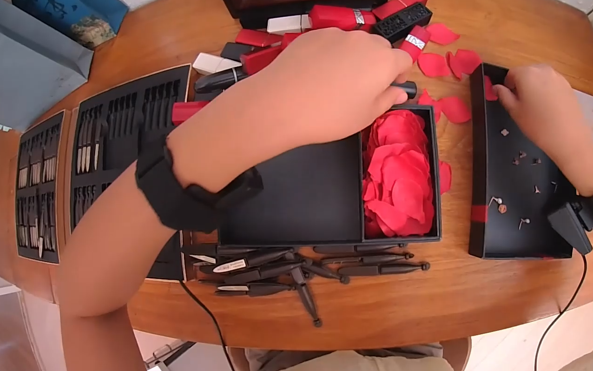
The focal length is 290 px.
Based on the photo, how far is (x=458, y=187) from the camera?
256mm

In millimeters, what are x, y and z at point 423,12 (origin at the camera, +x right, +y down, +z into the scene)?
(133, -203, 260)

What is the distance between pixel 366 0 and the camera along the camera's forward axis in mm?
272

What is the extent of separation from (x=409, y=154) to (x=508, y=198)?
5.32 inches

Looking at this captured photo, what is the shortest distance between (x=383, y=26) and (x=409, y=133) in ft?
0.427

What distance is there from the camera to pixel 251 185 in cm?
20.3

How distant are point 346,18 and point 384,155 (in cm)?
15.4

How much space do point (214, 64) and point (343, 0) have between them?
0.162m

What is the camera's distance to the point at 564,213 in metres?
0.169

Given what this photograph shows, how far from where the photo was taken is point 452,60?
0.266 m

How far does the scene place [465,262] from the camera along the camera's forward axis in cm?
24.7

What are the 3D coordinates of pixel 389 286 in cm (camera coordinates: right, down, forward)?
(9.0, 10.0, 25.9)

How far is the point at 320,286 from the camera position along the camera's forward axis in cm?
27.5

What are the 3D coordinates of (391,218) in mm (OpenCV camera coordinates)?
(80, 27, 231)

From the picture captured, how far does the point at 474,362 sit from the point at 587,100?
1.103 m

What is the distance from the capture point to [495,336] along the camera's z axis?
801 millimetres

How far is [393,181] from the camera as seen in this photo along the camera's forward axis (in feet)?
0.789

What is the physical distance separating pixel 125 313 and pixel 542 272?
17.47 inches
